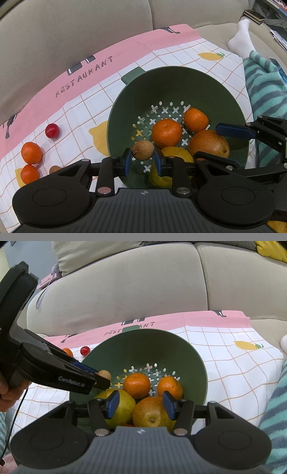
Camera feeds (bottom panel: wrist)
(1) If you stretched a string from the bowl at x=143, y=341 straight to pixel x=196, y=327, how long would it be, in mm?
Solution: approximately 176 mm
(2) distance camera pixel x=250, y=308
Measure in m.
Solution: approximately 0.344 m
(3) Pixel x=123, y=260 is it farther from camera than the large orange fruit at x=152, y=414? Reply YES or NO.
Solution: YES
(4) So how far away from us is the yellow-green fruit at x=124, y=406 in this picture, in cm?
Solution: approximately 17.9 cm
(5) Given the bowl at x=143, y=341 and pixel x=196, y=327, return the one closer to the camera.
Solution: the bowl at x=143, y=341
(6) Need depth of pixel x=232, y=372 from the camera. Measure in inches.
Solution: approximately 8.4 in
